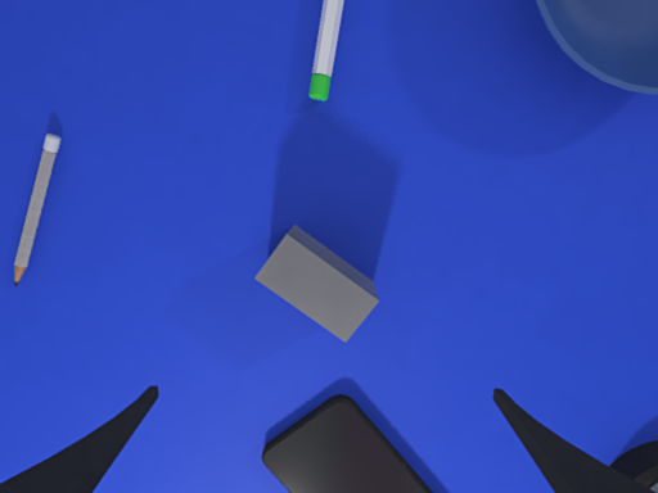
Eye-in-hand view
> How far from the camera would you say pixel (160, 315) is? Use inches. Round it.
From the lens, pixel (160, 315) is about 10 inches away.
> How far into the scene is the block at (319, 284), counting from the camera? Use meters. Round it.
The block at (319, 284) appears at a camera distance of 0.20 meters.
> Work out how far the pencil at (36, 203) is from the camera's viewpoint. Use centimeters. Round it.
From where the picture was taken, the pencil at (36, 203) is about 23 centimeters away.
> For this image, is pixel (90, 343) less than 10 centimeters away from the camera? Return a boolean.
False
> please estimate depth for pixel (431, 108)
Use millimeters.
Measured from the camera, pixel (431, 108) is 221 millimeters away.
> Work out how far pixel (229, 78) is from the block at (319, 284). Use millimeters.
The distance separating pixel (229, 78) and the block at (319, 284) is roughly 130 millimeters.
